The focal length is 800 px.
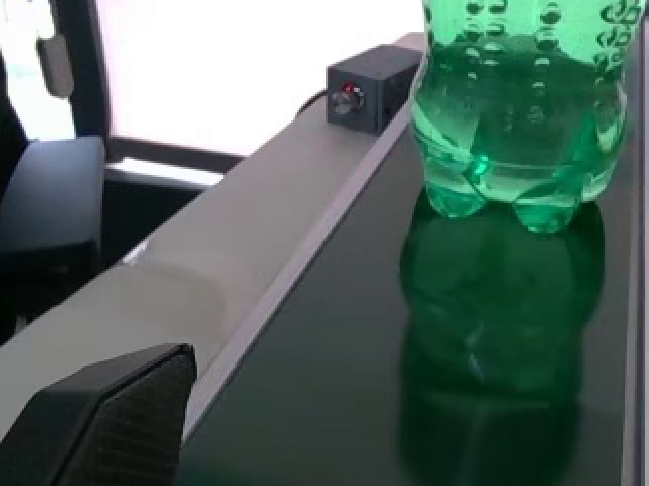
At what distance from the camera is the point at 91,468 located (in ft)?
0.23

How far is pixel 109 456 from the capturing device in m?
0.07

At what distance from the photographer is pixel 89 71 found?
1021mm

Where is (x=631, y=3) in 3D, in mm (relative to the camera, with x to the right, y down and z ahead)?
(80, -63, 205)

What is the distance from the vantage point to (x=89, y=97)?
1034 millimetres

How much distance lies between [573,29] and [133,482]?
0.17m

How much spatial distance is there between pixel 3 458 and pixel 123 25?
1004 millimetres

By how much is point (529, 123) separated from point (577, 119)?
0.044 ft

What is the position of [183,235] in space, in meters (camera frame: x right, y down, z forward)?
(-0.063, -0.003, 0.367)

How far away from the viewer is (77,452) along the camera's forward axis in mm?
70

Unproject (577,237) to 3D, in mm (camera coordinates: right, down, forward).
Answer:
(71, -1, 219)

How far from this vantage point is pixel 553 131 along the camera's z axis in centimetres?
21.9

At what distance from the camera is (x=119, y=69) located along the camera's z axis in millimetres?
1033

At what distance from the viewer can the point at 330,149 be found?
0.45 metres

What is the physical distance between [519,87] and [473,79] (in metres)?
0.01

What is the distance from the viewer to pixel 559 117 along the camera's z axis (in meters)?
0.22
